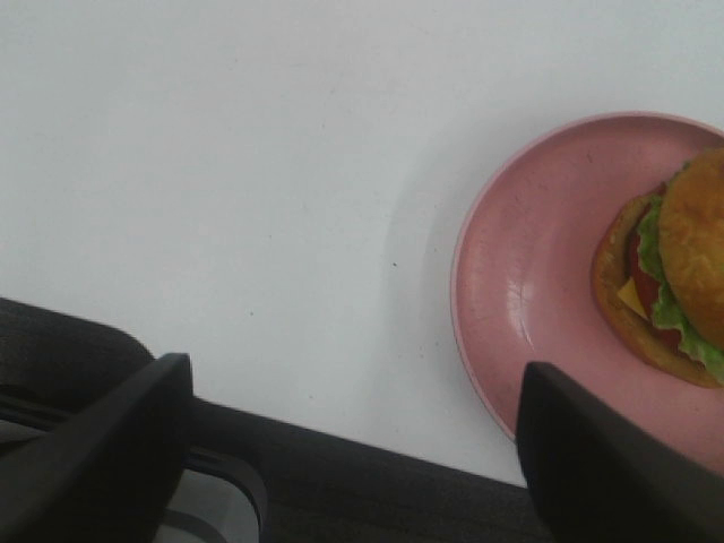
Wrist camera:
Operator: Would you say the pink dish seen at x=532, y=284 is left or right of the gripper?
Robot: Confirmed: right.
Operator: How far away from the viewer does the pink dish seen at x=532, y=284 sit (m)?
Robot: Approximately 0.303m.
